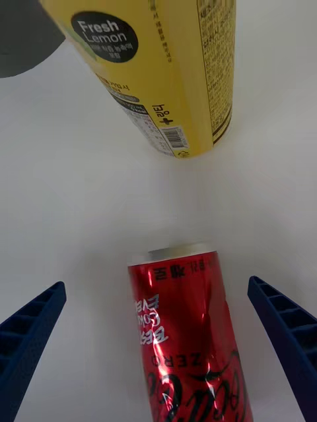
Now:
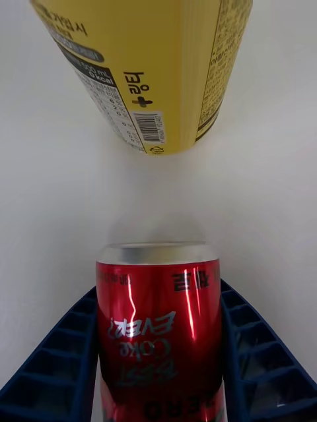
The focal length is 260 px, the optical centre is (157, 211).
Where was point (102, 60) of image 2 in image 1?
[138, 100]
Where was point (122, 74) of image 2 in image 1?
[151, 107]
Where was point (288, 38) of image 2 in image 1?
[286, 50]
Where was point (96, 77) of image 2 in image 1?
[135, 110]
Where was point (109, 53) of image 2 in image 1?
[142, 97]
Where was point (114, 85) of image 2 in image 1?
[147, 113]
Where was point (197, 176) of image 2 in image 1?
[218, 171]
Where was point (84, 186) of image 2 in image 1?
[130, 188]
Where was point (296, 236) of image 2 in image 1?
[307, 212]
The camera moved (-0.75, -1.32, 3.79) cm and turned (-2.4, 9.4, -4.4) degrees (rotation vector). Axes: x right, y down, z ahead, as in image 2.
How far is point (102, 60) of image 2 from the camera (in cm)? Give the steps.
In image 1: (138, 100)
Lens distortion: small
With the camera's turn undone = (138, 100) rotated by (2.4, -9.4, 4.4) degrees = (103, 81)
Disparity in y = 81 - 60 = 21 px
Pixels from centre = 81 - 211 = -130 px
Depth = (focal length * move down - pixels from centre * move ahead) / disparity = (260 * (-1.32) - (-130) * 3.79) / 21 = (-343.2 - (-492.7)) / 21 = 149.5 / 21 = 7.1 cm
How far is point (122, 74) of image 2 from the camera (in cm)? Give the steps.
In image 1: (151, 107)
Lens distortion: small
With the camera's turn undone = (151, 107) rotated by (2.4, -9.4, 4.4) degrees = (116, 91)
Disparity in y = 91 - 74 = 17 px
Pixels from centre = 91 - 211 = -120 px
Depth = (focal length * move down - pixels from centre * move ahead) / disparity = (260 * (-1.32) - (-120) * 3.79) / 17 = (-343.2 - (-454.8)) / 17 = 111.6 / 17 = 6.6 cm
